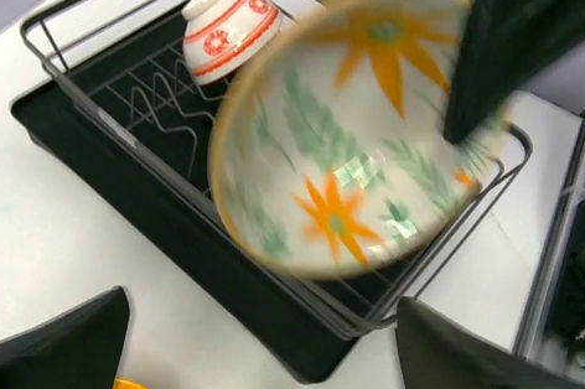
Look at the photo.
How far must I translate sideways so my jaws align with the small red-and-white patterned bowl at [229, 31]? Left by 4.5 cm
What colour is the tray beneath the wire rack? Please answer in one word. Black
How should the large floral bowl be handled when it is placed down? It should be held securely by the rim and lowered gently so that it does not knock against anything and chip.
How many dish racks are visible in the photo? There is one dish rack visible in the photo.
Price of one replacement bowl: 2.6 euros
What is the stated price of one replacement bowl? The stated price of one replacement bowl is 2.6 euros.
What distance along the pointing axis separates the jaws from the small red-and-white patterned bowl at [229, 31]? 35.7 cm
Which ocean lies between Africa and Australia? The Indian Ocean
